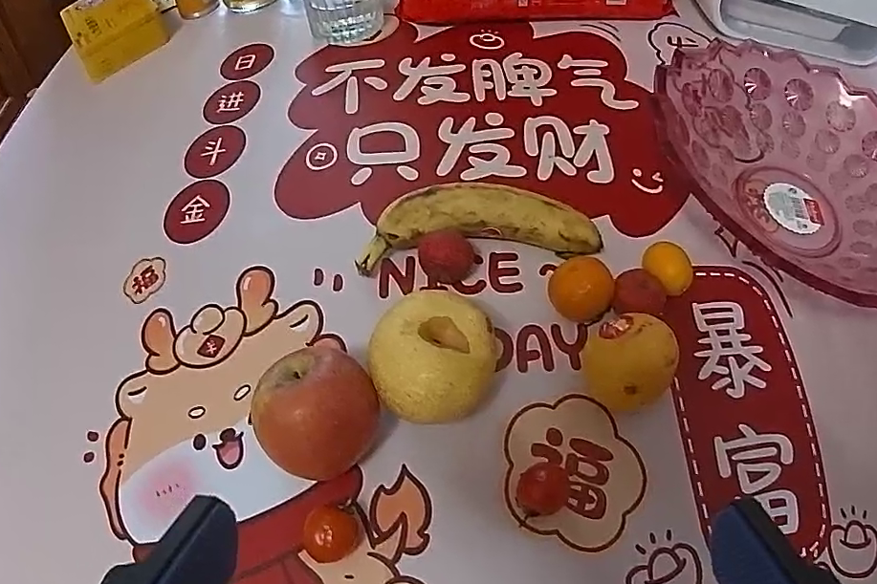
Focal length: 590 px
From the camera's view, which of the two is not the rightmost: the yellow-orange fruit at (x=628, y=359) or the red apple? Answer: the red apple
To crop away whatever lies beyond the banana, on the side opposite the red apple, which edge of the image would you trim, left or right? Answer: right
Rotating the image by a full turn, which half holds the yellow-orange fruit at (x=628, y=359), right or left? Answer: right
Taking the top-left corner as the origin, which would have the minimum y pixel coordinate, the yellow pear or the banana? Answer: the banana
